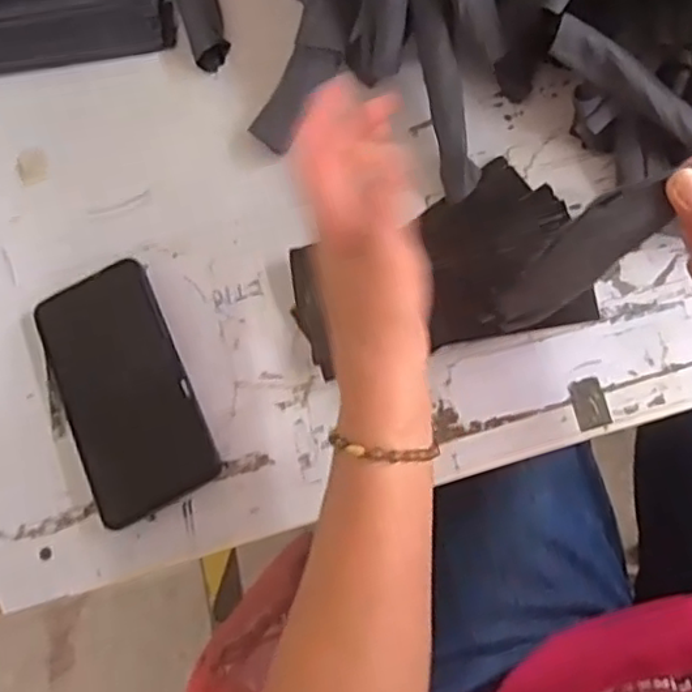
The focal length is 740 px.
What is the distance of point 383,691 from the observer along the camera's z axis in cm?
38.3

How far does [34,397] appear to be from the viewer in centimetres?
57.0

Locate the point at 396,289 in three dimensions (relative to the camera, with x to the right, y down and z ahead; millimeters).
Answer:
(25, -28, 362)

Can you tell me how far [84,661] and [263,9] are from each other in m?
1.138

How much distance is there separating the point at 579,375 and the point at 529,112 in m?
0.195

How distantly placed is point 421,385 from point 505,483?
188 mm

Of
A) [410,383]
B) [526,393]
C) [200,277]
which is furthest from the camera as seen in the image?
[200,277]

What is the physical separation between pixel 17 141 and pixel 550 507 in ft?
1.580

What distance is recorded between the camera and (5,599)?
55.2cm

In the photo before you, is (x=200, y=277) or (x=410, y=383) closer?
(x=410, y=383)

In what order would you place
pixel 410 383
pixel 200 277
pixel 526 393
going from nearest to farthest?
pixel 410 383, pixel 526 393, pixel 200 277

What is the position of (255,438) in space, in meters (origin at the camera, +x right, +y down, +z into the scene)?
(-0.057, 0.056, 0.535)

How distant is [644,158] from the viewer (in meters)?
0.480

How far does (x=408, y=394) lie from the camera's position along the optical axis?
383 millimetres

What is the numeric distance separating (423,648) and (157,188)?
0.364 meters

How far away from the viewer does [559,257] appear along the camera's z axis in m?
0.372

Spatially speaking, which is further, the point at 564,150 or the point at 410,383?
the point at 564,150

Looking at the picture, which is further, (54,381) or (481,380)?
(54,381)

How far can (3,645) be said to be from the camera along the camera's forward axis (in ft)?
4.456

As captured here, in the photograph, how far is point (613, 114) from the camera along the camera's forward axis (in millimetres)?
466

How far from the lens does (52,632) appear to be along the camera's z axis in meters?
1.363

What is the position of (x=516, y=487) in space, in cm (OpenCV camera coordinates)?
(12.2, 9.7, 54.4)

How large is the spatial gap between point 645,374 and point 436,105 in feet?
0.768
